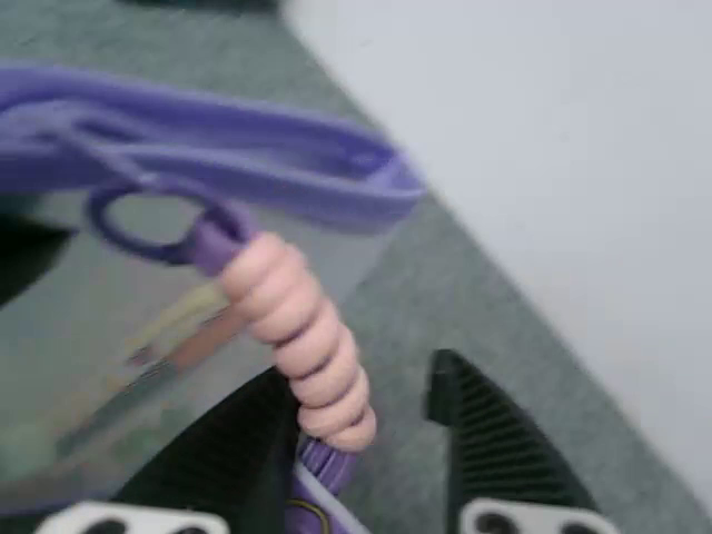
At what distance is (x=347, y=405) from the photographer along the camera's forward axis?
10.1cm

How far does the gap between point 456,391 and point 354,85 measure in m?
0.446

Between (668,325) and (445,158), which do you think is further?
(445,158)

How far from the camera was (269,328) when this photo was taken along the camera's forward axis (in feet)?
0.303

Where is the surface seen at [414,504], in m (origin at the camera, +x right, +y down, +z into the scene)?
(0.029, 0.145, 0.308)

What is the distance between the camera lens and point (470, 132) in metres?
0.442

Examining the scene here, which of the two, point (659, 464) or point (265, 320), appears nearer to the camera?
point (265, 320)

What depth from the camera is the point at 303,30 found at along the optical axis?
52.4 cm

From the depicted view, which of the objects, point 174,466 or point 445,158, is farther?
point 445,158

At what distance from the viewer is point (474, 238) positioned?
1.535 ft

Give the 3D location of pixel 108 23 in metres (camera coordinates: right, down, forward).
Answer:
(-0.210, -0.198, 0.407)

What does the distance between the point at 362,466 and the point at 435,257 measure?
0.190m

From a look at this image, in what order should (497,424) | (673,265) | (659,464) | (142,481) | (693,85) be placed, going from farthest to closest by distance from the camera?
(659,464) > (673,265) > (693,85) > (497,424) > (142,481)

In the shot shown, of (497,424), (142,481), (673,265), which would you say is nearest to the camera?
(142,481)

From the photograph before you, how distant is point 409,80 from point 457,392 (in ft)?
1.331

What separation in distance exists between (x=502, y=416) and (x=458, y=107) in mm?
382

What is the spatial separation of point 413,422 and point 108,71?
0.340m

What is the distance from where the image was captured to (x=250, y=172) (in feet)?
0.327

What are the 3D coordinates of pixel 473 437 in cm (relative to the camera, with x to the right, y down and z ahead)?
(2.1, 3.3, 9.8)

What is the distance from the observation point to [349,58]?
0.500 meters

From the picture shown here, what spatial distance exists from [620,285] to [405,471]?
0.228 meters

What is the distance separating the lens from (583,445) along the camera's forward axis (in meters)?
0.393

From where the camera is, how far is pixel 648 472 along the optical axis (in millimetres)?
407
